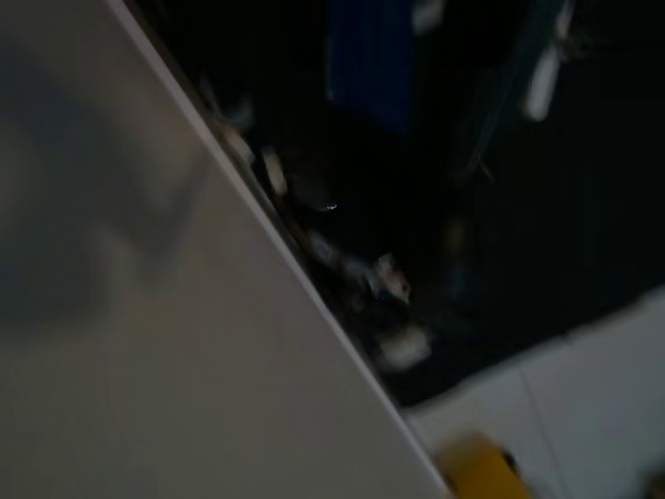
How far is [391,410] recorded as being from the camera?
2.746 ft

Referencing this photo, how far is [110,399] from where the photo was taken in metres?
0.187

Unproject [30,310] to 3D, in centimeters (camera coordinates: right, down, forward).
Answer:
(-13.2, 2.4, 18.0)

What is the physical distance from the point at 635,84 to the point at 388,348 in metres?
0.651

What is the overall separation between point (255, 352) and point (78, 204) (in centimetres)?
18.0

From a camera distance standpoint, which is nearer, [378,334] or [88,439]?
[88,439]

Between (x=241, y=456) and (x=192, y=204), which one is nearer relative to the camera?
(x=241, y=456)

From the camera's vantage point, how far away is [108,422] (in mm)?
180

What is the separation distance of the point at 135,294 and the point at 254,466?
0.433ft

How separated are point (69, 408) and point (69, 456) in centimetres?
2.0

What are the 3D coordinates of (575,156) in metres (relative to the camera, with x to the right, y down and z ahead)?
(0.453, -0.186, 0.749)

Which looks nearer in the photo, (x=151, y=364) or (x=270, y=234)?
(x=151, y=364)

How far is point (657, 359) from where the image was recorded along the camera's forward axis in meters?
1.027

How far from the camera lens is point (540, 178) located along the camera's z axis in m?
0.756

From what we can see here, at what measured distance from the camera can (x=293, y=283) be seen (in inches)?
24.23

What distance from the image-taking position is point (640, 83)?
0.709m

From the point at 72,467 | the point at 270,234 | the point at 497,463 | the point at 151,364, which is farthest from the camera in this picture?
the point at 497,463

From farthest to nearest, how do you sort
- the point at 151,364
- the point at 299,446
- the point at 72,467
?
the point at 299,446, the point at 151,364, the point at 72,467

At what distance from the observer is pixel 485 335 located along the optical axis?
88.6cm

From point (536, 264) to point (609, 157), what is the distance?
9.43 inches

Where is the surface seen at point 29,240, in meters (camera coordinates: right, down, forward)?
(-0.147, -0.008, 0.198)

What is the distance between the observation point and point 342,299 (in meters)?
0.711

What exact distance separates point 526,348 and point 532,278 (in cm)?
18.6
